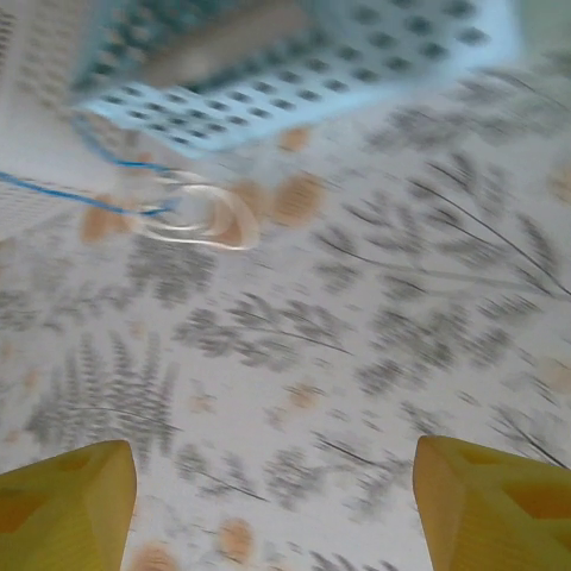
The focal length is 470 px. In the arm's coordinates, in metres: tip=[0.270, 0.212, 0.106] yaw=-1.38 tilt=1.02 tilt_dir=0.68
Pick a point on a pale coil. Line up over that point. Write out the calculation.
Pale coil: at (200, 214)
Going straight down, the gripper lands at: (436, 469)
Gap right in the image ≈ -0.117 m
Gap up in the image ≈ 0.147 m
Image right, in the arm's axes = (cos(yaw), sin(yaw)) = (cos(-1.38), sin(-1.38)) = (0.190, -0.982)
Image up, in the arm's axes = (-sin(yaw), cos(yaw)) = (0.982, 0.190)
Move = gap right × image right + gap up × image up = -0.117 × (0.190, -0.982) + 0.147 × (0.982, 0.190) = (0.122, 0.143) m
Goal = tip + move = (0.270, 0.212) + (0.122, 0.143) = (0.392, 0.355) m
Length of the move = √(0.122² + 0.143²) = 0.188 m
Lined up already (within 0.02 m)? 0.188 ≥ 0.02, so no
